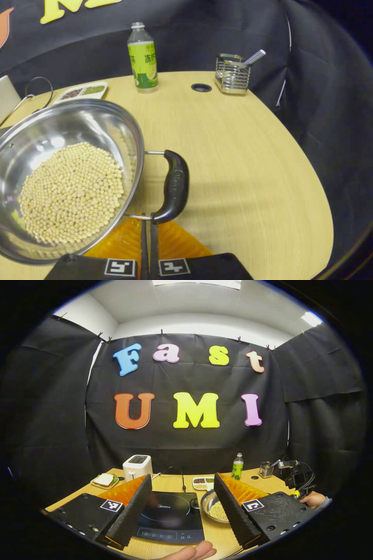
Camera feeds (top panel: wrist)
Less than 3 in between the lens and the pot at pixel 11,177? no
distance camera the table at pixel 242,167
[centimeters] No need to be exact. 23 cm
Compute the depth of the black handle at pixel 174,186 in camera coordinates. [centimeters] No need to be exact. 13 cm
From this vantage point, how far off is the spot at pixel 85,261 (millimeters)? 49 mm
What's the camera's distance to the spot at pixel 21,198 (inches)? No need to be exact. 5 in
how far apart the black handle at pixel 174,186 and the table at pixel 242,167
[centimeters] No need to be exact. 14 cm
